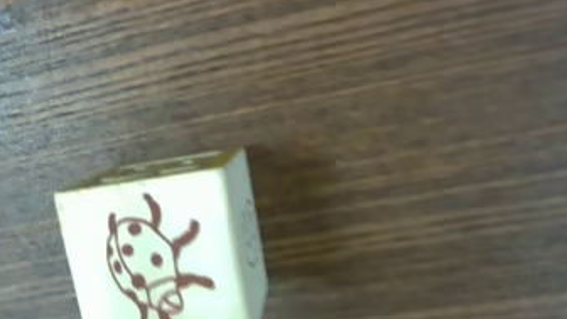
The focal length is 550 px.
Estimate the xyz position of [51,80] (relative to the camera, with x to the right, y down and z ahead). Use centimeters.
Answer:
(-5.0, -1.7, 11.3)

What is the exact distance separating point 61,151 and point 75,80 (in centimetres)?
1.6

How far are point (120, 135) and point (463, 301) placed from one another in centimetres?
8.0

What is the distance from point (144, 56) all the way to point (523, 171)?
7.9cm

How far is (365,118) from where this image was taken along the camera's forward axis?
11.2 centimetres

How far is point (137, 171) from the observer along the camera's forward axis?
0.101m

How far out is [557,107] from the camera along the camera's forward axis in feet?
0.363

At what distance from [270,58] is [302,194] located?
2.9 cm

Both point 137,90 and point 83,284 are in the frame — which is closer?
point 83,284

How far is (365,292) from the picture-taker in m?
0.117

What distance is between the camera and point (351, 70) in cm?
11.1

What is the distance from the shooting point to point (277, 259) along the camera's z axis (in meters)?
0.117

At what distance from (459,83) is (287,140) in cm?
3.5

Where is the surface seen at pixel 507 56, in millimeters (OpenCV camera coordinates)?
(42, -19, 109)

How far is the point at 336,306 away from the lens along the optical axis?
0.386 feet

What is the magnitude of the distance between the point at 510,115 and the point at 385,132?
0.93 inches

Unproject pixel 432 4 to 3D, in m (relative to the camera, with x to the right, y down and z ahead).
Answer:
(0.028, -0.029, 0.109)

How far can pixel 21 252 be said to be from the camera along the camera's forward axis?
0.389ft

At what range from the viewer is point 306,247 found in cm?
11.6

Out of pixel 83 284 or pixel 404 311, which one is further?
pixel 404 311
